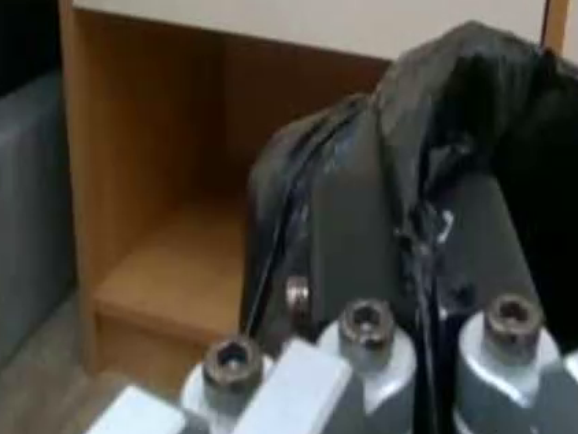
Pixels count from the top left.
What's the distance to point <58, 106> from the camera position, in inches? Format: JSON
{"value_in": 27.0}
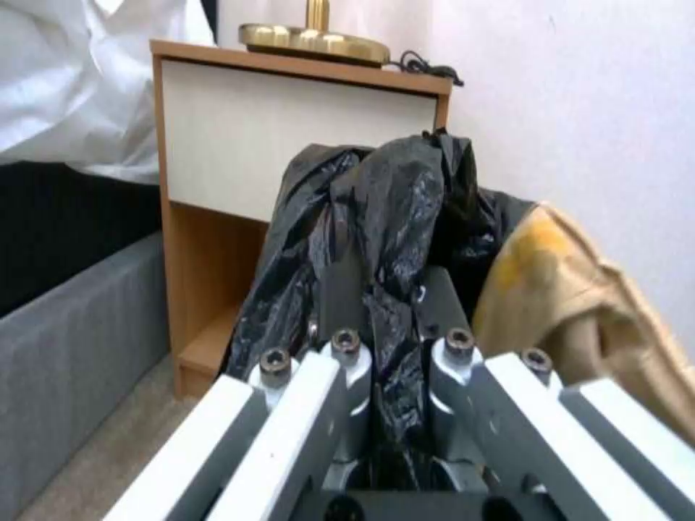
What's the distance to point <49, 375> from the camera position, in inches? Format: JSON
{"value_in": 17.5}
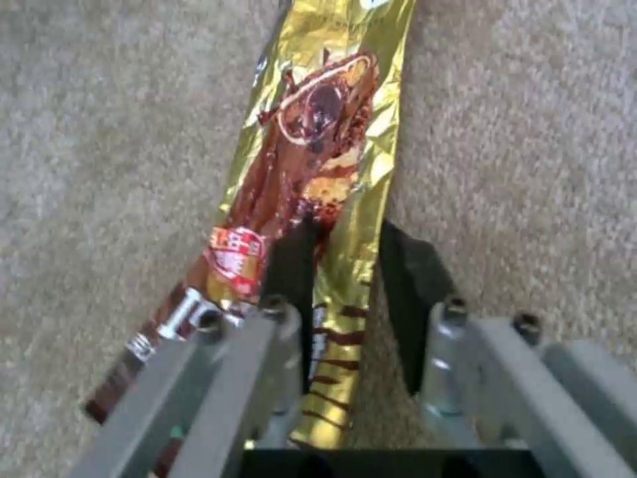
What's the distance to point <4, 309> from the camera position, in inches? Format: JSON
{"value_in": 6.0}
